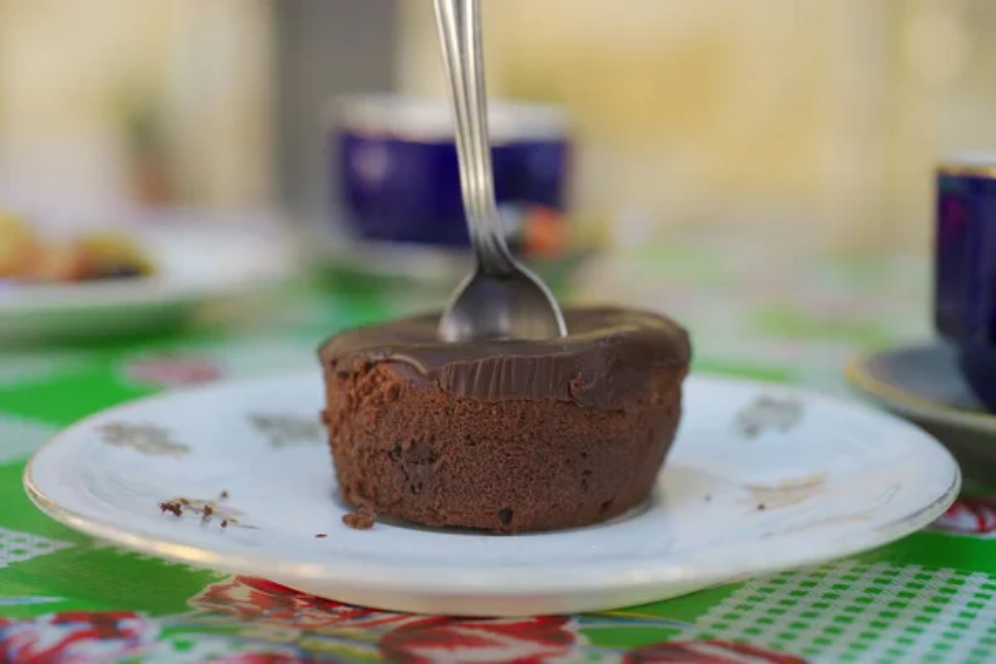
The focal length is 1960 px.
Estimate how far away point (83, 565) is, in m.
0.368
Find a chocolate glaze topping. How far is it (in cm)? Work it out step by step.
Position in the image: (528, 364)
Opposite edges: (319, 354), (688, 357)
Size in the image = sqrt((688 - 319)^2 + (357 - 354)^2) = 369 px
Real size: about 7.3 cm
Depth = focal length * real size / size in the image = 1960 * 7.3 / 369 = 38.8 cm
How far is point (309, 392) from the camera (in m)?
0.475
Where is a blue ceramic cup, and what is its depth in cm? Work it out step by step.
Position in the image: (427, 171)
Opposite edges: (331, 170), (570, 160)
Size in the image = sqrt((570 - 331)^2 + (170 - 160)^2) = 239 px
Real size: about 8.5 cm
Depth = focal length * real size / size in the image = 1960 * 8.5 / 239 = 69.7 cm
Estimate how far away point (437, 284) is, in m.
0.651
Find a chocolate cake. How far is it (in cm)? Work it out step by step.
Position in the image: (505, 420)
Opposite edges: (329, 434), (678, 407)
Size in the image = sqrt((678 - 329)^2 + (434 - 407)^2) = 350 px
Real size: about 7.0 cm
Depth = focal length * real size / size in the image = 1960 * 7.0 / 350 = 39.2 cm
